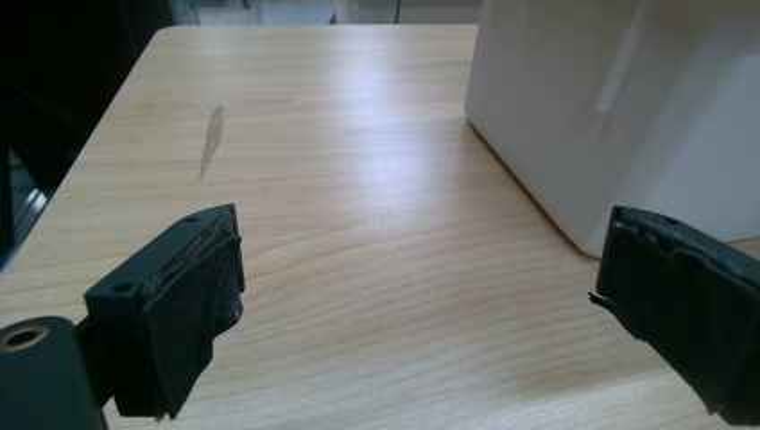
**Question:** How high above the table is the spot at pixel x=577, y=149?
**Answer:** 4.8 cm

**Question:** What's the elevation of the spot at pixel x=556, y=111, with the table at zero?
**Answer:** 5.6 cm

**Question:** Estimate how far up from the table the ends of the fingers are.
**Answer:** 5.4 cm

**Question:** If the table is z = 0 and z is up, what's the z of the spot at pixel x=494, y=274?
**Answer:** 0.0 cm

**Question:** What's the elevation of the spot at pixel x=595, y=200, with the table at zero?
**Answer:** 3.5 cm

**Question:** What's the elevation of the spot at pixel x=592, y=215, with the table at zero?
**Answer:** 2.8 cm

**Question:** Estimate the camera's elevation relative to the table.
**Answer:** 13.4 cm

